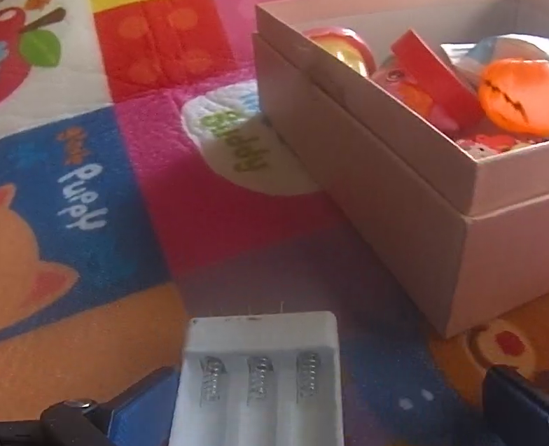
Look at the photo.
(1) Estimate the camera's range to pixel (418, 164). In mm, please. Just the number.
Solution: 157
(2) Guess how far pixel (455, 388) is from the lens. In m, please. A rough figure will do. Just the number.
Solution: 0.15
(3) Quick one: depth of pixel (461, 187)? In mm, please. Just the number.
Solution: 137
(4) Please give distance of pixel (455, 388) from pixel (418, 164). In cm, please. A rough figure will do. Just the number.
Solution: 7
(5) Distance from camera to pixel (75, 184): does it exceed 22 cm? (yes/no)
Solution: yes
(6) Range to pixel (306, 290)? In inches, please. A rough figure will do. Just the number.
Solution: 8
